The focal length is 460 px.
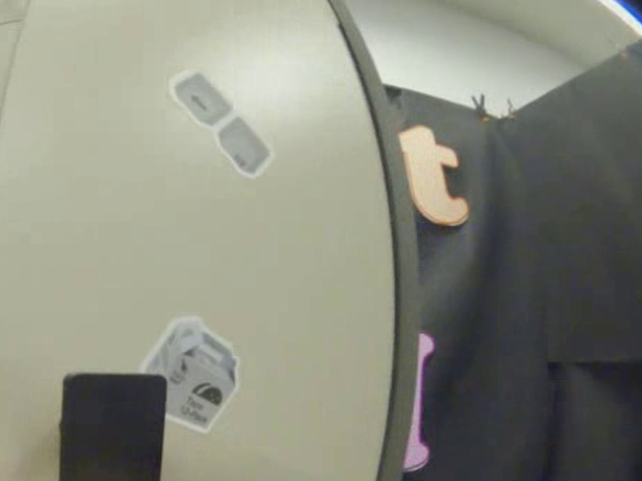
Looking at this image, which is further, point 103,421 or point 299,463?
point 299,463

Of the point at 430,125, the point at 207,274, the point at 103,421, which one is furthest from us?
the point at 430,125

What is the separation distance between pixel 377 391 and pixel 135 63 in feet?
0.819

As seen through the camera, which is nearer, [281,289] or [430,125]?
[281,289]

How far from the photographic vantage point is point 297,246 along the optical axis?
244mm

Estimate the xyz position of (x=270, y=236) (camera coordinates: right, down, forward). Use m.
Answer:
(-0.026, -0.002, 0.235)

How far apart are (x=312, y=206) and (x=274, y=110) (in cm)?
7.3

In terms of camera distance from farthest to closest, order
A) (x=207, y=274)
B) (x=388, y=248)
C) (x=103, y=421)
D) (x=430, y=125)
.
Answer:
(x=430, y=125) → (x=388, y=248) → (x=207, y=274) → (x=103, y=421)

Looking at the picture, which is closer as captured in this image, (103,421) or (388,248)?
(103,421)

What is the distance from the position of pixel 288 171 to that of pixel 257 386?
0.134 m

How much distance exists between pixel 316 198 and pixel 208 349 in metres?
0.119

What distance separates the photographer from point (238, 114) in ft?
0.829

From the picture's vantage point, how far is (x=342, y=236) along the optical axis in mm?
265

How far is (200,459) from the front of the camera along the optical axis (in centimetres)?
17.6

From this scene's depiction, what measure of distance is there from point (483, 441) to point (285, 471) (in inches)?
30.19

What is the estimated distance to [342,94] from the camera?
31.9cm

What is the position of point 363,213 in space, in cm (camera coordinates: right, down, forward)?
(2.7, -1.9, 28.0)

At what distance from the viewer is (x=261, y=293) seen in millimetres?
221

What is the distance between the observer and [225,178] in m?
0.229

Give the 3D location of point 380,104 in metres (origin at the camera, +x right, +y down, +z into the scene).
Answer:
(0.056, -0.118, 0.338)

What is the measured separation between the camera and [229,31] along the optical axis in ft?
0.926

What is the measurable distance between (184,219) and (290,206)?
6.4cm

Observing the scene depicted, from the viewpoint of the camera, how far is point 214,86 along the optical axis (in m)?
0.252
